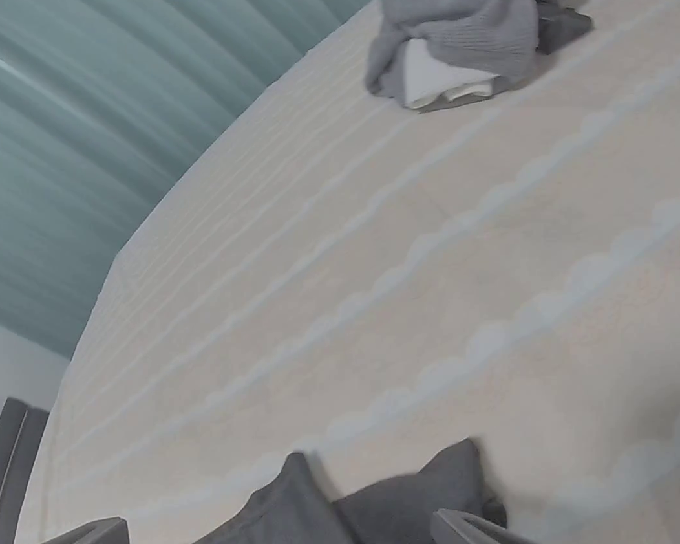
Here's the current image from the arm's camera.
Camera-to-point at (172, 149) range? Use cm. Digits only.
134.7
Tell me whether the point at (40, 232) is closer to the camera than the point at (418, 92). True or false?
false
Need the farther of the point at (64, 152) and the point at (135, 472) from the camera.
point at (64, 152)
